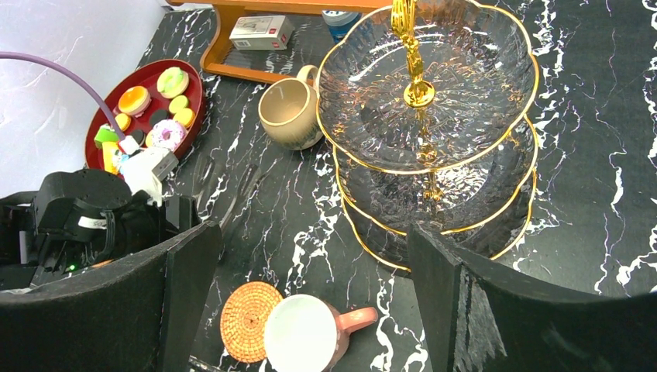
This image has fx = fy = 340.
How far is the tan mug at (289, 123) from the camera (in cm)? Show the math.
Actual size ≈ 10.8 cm
Opposite edges: (286, 78), (292, 149)
Size in the image = sqrt((292 - 286)^2 + (149 - 78)^2) = 71 px
Depth = focal length * actual size / size in the image = 340 * 10.8 / 71 = 51.7 cm
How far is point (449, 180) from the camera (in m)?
0.335
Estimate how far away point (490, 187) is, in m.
0.313
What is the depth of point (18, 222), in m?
0.323
